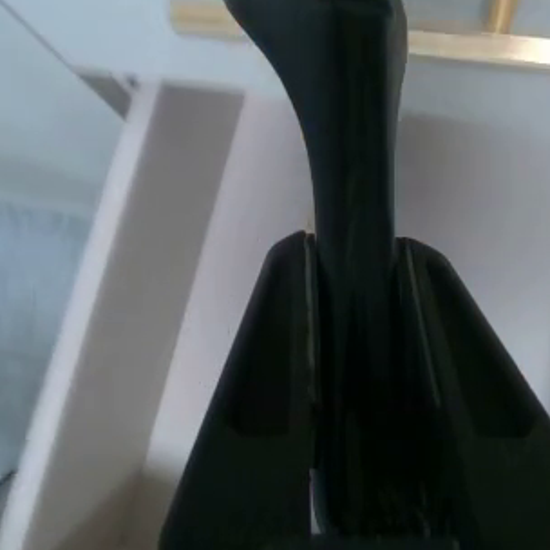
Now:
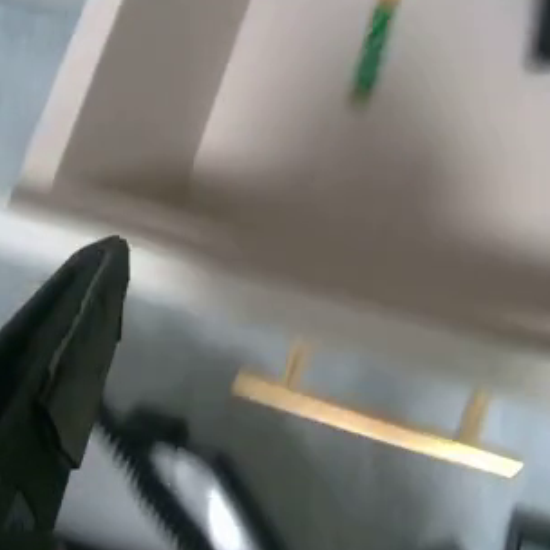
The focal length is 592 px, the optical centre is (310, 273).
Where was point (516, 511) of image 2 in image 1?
out of view
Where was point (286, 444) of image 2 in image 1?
out of view
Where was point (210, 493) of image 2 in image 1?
out of view
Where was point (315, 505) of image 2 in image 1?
out of view
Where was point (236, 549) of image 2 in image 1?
out of view
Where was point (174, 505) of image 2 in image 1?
out of view
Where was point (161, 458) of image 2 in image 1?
out of view
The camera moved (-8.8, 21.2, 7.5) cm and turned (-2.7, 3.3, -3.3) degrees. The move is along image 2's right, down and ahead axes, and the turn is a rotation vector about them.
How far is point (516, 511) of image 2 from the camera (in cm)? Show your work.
Match in image 1: out of view, so can't triangulate
Estimated depth ~ 69.4 cm
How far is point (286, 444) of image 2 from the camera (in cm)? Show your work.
Match in image 1: out of view, so can't triangulate
Estimated depth ~ 74.7 cm
